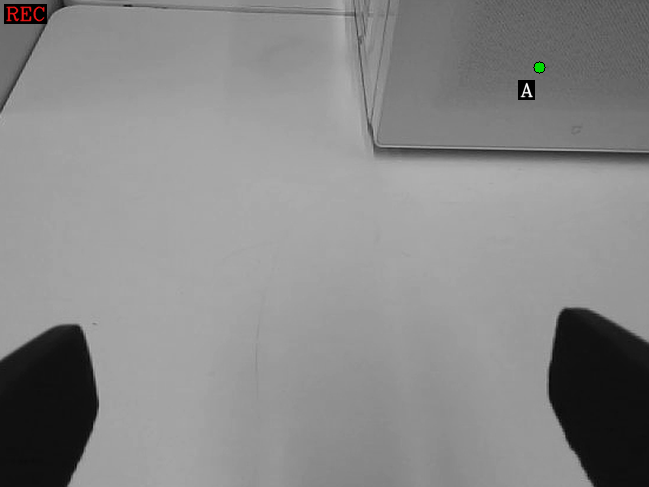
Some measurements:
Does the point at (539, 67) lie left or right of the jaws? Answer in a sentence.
The point at (539, 67) is positioned to the gripper's right.
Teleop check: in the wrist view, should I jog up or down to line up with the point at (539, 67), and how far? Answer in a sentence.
The gripper's vertical error to the point at (539, 67), expressed in its own frame, is 0.036 m up.
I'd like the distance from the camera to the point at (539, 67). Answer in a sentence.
The point at (539, 67) lies at roughly 0.467 m from the camera.
